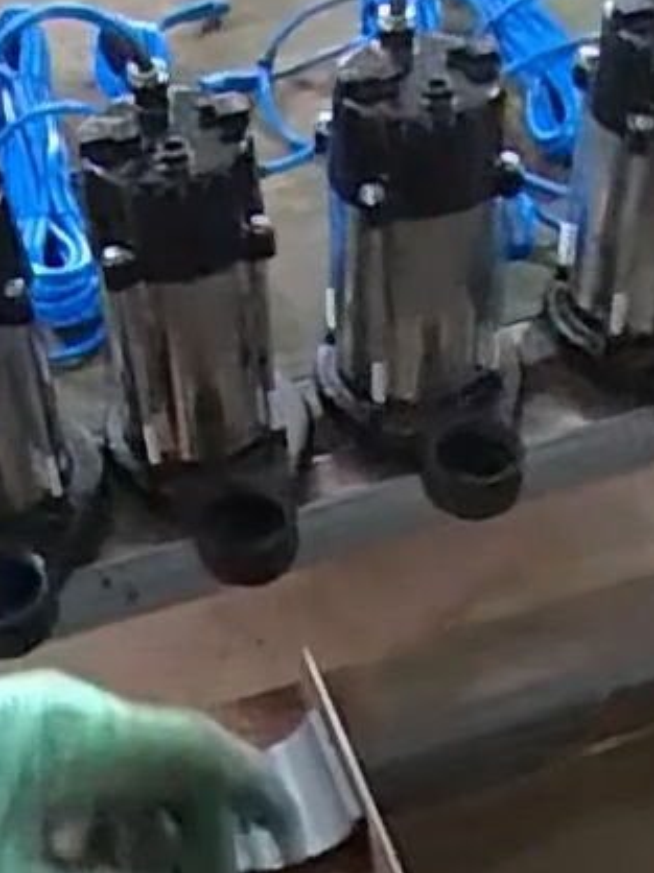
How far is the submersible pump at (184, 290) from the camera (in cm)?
70.2
